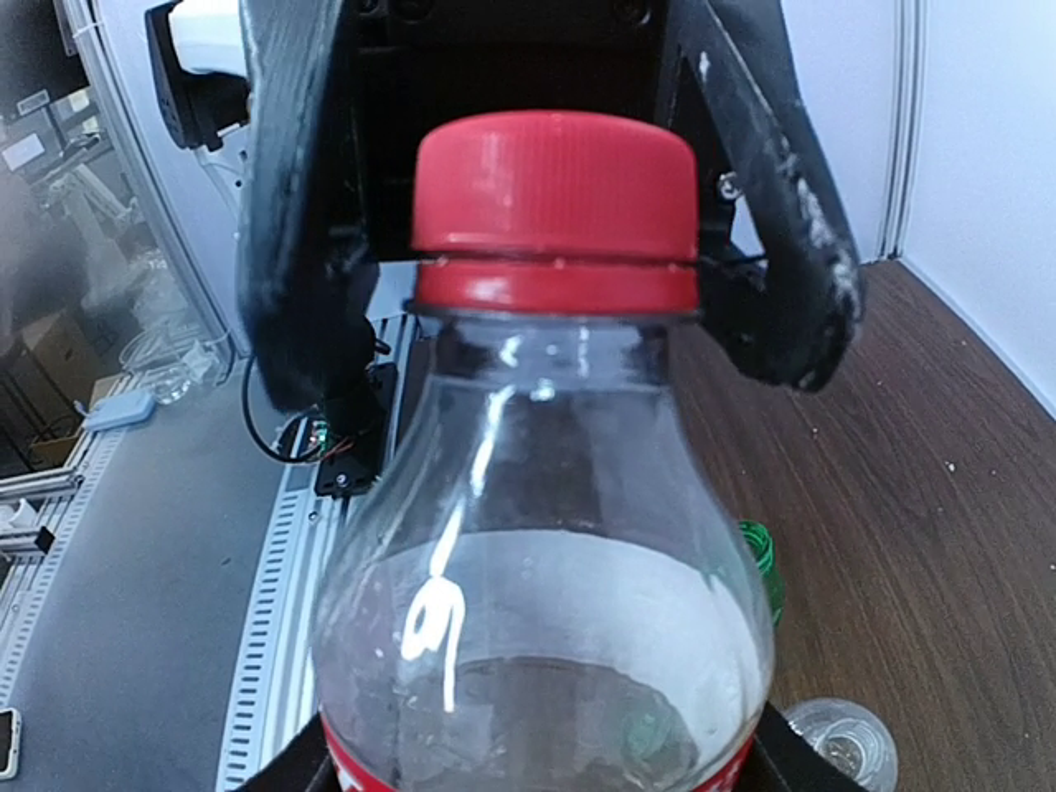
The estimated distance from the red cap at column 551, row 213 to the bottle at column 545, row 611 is 0.042 meters.
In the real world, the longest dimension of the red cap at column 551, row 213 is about 0.032 meters.
